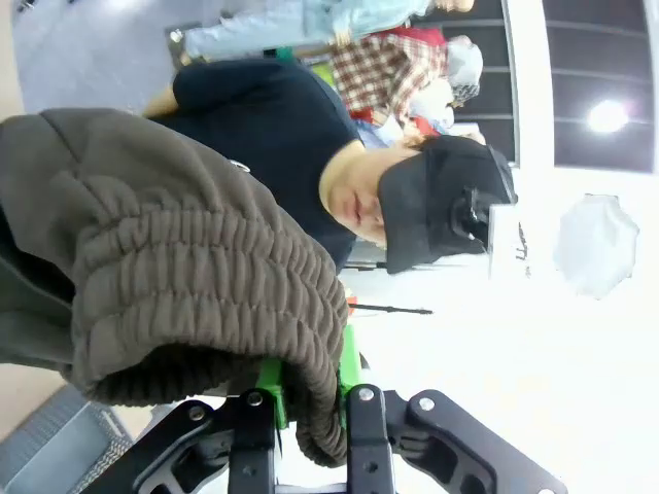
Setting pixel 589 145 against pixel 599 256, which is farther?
pixel 589 145

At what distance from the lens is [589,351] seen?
6.657 ft

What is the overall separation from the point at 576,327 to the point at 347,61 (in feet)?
7.633

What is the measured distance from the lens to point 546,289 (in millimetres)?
2686

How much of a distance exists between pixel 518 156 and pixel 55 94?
18.008ft

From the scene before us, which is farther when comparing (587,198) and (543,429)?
(543,429)

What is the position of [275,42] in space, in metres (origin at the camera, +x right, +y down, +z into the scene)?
(-0.267, -1.054, 1.669)

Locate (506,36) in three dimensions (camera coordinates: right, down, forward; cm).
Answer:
(223.0, -271.7, 379.0)

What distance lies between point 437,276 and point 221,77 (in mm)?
2846

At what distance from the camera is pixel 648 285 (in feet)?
7.872

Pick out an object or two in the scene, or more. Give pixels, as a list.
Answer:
- ribbed elastic waistband (207, 258)

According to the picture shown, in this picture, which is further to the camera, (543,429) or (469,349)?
(469,349)

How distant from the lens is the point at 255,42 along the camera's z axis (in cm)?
170.5

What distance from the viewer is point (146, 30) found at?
1.694 meters

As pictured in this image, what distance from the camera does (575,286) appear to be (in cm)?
131.0

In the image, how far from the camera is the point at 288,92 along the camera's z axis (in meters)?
0.552

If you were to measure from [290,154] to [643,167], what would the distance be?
6.207 meters

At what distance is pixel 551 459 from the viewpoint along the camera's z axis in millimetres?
1465
